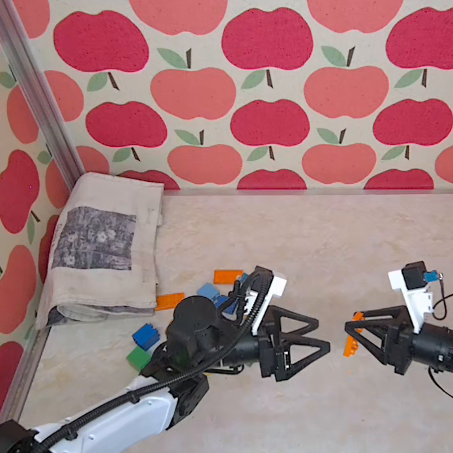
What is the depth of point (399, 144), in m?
1.180
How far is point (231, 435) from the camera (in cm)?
85.2
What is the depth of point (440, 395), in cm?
67.3
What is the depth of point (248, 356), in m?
0.687
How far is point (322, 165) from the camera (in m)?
1.220
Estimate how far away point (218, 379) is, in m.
0.917
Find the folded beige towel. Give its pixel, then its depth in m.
(102, 263), 1.021 m
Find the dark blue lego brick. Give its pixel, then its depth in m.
(145, 337), 0.952 m
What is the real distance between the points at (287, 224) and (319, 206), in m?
0.100
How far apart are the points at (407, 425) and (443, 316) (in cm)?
31.1
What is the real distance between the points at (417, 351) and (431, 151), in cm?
67.7
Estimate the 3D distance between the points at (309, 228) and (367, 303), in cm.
24.7
